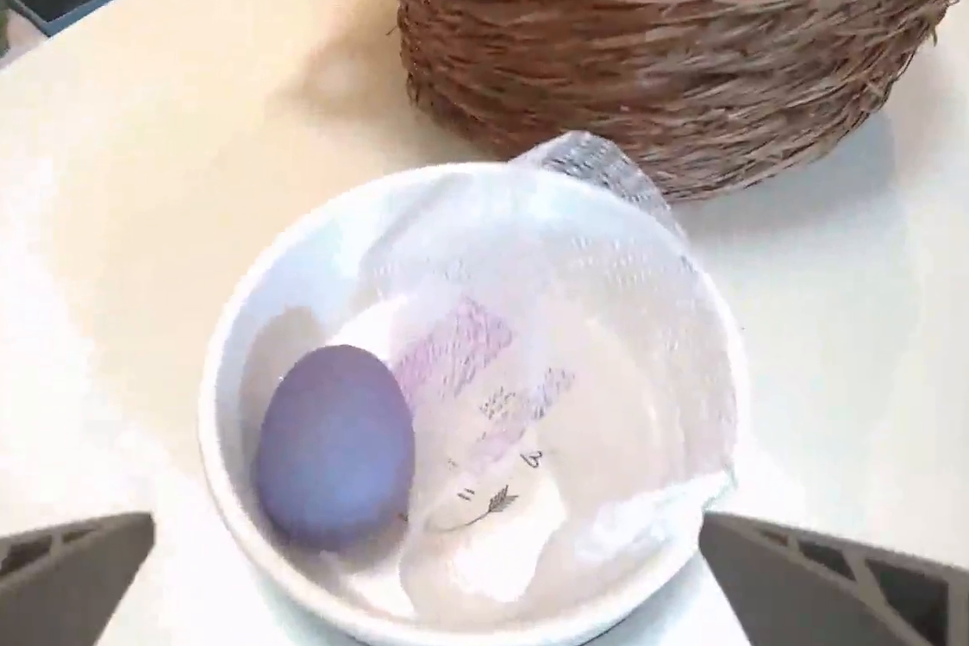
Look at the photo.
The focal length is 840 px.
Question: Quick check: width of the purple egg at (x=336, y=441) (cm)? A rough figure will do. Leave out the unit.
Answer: 4

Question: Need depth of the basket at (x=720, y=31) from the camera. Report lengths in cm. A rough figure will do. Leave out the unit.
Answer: 23

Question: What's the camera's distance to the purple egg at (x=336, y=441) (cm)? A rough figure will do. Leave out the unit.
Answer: 21

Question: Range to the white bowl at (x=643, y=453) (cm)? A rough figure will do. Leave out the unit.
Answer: 21

